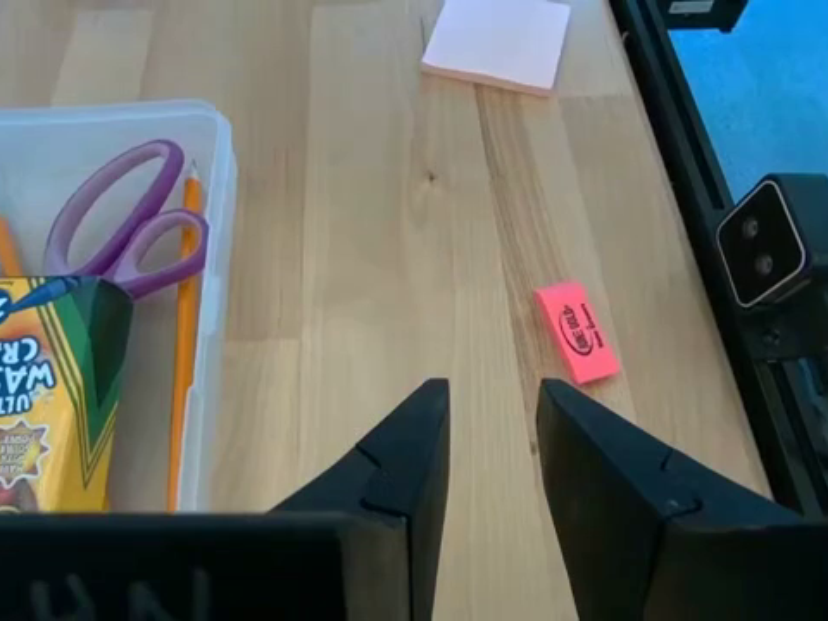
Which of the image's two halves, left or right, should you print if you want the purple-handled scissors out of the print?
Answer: right
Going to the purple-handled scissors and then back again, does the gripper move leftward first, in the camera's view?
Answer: yes
